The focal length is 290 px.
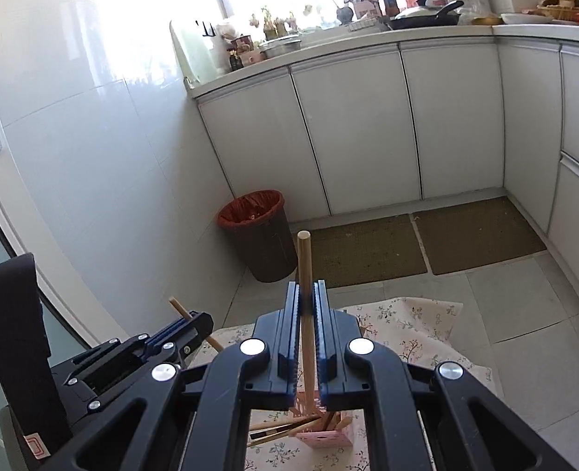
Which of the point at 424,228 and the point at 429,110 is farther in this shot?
the point at 424,228

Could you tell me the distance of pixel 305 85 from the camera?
0.919m

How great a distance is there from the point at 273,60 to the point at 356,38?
0.301 metres

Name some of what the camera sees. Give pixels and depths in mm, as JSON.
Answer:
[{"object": "pink holder", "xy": [328, 437], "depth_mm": 322}]

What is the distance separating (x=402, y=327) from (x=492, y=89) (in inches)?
37.07

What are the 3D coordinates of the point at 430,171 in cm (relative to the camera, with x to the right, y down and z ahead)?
(56.2, -25.1, 103.2)

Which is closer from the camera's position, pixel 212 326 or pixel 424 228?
pixel 212 326

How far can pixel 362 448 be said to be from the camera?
1.112 ft

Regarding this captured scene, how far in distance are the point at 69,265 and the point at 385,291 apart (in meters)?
0.884

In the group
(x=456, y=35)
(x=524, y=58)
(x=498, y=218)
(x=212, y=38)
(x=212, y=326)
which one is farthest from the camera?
(x=212, y=38)

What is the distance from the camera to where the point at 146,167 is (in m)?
0.744

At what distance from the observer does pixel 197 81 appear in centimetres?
97.7

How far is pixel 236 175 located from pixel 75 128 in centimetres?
74.5

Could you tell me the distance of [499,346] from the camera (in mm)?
587

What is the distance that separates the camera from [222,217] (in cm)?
107.5

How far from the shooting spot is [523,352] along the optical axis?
1.748 ft

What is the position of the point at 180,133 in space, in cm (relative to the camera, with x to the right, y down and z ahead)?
(-38.8, -35.1, 91.4)

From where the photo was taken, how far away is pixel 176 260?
0.832 m
